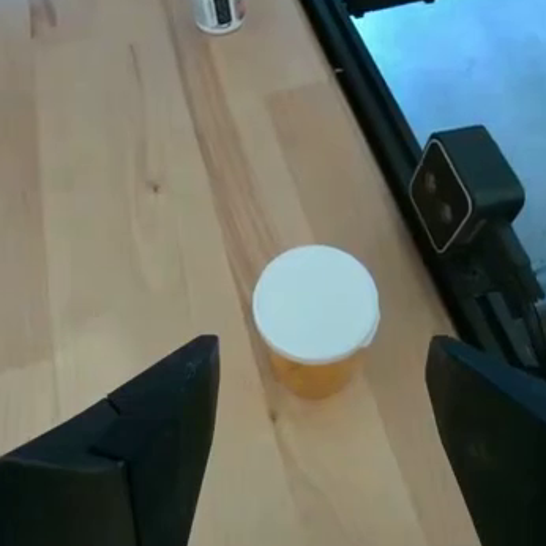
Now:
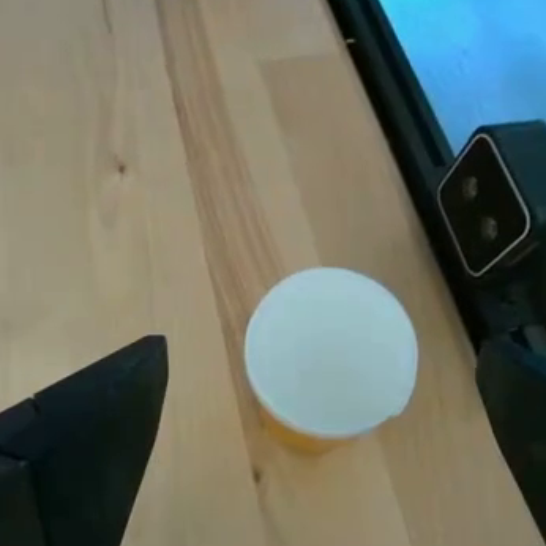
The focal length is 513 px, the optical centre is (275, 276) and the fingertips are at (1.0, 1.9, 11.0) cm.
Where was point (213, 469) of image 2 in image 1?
[240, 414]
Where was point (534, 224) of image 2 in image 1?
[474, 206]
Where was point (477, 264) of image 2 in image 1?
[441, 243]
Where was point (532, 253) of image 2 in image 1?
[482, 230]
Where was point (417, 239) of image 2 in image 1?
[398, 227]
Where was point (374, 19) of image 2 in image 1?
[357, 52]
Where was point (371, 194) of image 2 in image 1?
[358, 194]
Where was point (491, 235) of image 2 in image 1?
[448, 218]
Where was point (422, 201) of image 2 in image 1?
[400, 196]
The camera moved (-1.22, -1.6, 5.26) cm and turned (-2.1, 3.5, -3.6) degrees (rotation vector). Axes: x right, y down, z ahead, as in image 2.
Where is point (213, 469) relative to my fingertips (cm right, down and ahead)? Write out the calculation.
Same point in image 1: (240, 414)
Lens distortion: small
Without the rotation = (240, 414) rotated by (2.1, -3.5, 3.6) degrees = (201, 391)
Parallax in y = 391 − 469 = -78 px
Pixels from centre = 391 − 276 = 115 px
Depth = (focal length × move down − pixels from centre × move ahead) / parallax = (513 × (-1.6) − 115 × 5.26) / (-78) = (-820.8 − 604.9) / (-78) = -1425.7 / (-78) = 18.3 cm
Right of the camera = (x − centre x) × depth / focal length = (213 − 275) × 18.3 / 513 = -2.2 cm
Down from the camera = (y − centre y) × depth / focal length = (469 − 276) × 18.3 / 513 = 6.9 cm
From the fingertips = (right, down, depth) − fingertips = (-2.2, 6.9, 18.3) − (1.0, 1.9, 11.0) = (-3.2, 5.0, 7.3) cm
Between the fingers? no
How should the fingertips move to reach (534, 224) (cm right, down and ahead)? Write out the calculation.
Same point in image 1: (474, 206)
Lens distortion: small
Without the rotation = (474, 206) rotated by (2.1, -3.5, 3.6) degrees = (444, 200)
Parallax in x = 444 − 534 = -90 px
Pixels from centre = 444 − 275 = 169 px
Depth = (focal length × move right − pixels from centre × move ahead) / parallax = (513 × (-1.22) − 169 × 5.26) / (-90) = (-625.86 − 888.94) / (-90) = -1514.8 / (-90) = 16.8 cm
Right of the camera = (x − centre x) × depth / focal length = (534 − 275) × 16.8 / 513 = 8.5 cm
Down from the camera = (y − centre y) × depth / focal length = (224 − 276) × 16.8 / 513 = -1.7 cm
From the fingertips = (right, down, depth) − fingertips = (8.5, -1.7, 16.8) − (1.0, 1.9, 11.0) = (7.5, -3.6, 5.8) cm
Between the fingers? no
